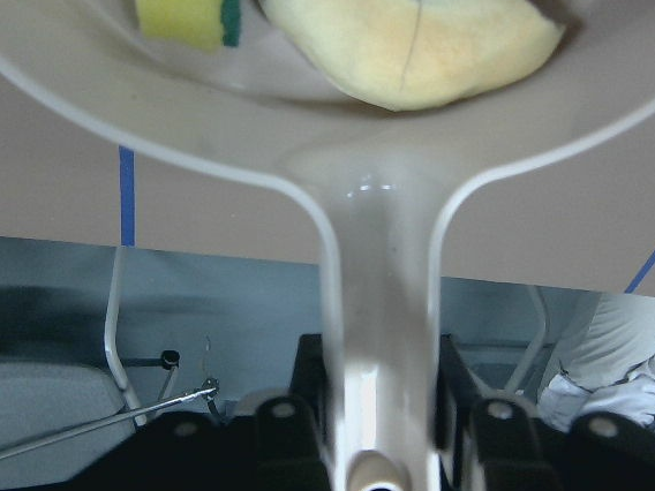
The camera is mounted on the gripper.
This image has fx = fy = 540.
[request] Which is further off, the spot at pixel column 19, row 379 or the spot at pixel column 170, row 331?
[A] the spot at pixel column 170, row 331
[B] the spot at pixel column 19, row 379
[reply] A
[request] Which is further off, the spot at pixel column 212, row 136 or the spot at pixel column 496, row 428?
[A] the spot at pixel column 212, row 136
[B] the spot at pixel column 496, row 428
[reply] A
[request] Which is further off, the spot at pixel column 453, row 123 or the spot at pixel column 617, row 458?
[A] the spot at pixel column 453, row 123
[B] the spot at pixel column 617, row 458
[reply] A
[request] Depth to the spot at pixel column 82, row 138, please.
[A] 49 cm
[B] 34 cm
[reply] B
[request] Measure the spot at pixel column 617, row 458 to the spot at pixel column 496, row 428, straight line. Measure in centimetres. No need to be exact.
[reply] 2 cm
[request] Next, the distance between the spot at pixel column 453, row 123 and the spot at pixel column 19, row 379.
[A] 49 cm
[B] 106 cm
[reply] B
